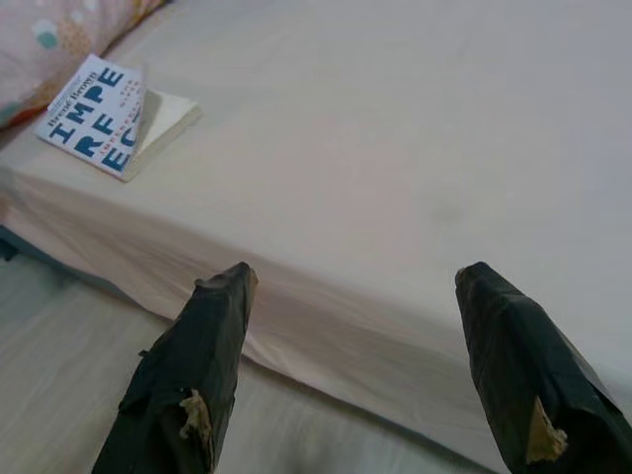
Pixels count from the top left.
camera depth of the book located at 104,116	0.511 meters
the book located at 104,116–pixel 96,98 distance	0.042 meters
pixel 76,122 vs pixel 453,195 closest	pixel 453,195
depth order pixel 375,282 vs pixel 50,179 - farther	pixel 50,179
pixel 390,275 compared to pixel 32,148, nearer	pixel 390,275
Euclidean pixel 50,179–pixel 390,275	0.422 meters
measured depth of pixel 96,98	0.532 meters
